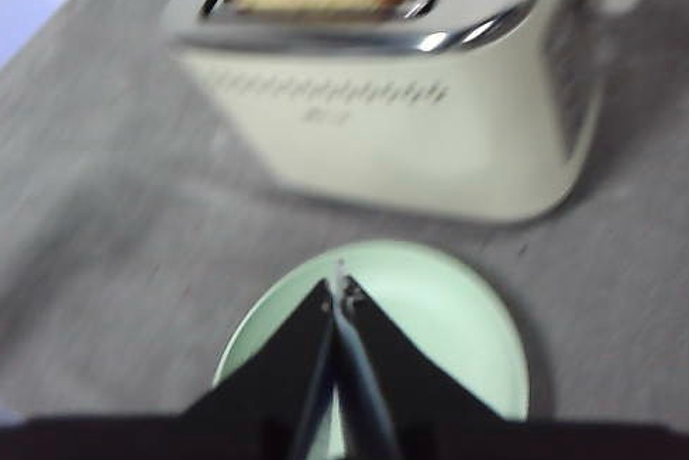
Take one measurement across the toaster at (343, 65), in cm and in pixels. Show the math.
Real size ≈ 24.7 cm
Edge pixels: (202, 88), (589, 28)
Size in pixels = √((589 - 202)² + (88 - 28)²) = 392 px
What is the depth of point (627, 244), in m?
0.400
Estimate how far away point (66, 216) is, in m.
0.630
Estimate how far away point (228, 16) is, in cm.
38.4
